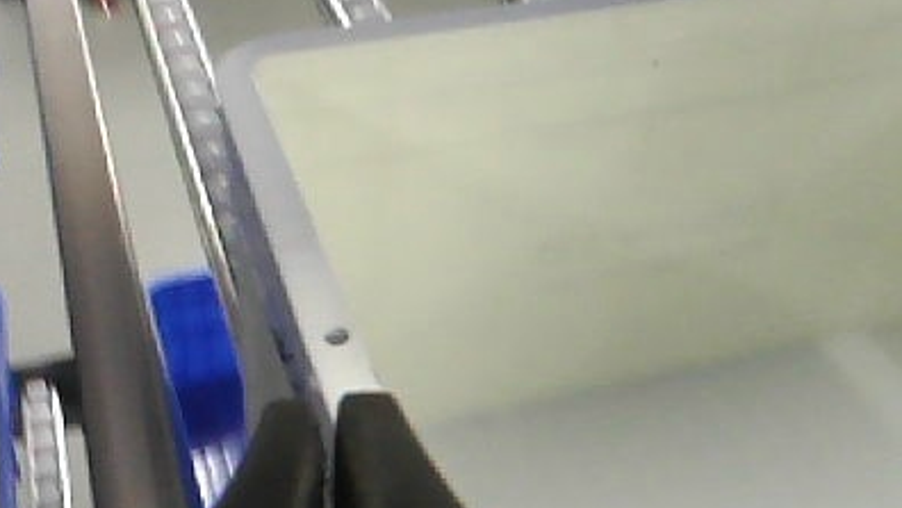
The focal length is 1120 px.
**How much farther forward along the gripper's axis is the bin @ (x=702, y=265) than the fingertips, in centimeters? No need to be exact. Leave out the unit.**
36

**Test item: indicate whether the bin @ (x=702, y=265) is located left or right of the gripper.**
right

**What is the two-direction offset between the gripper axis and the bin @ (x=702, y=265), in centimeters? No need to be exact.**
17 to the right / 15 down

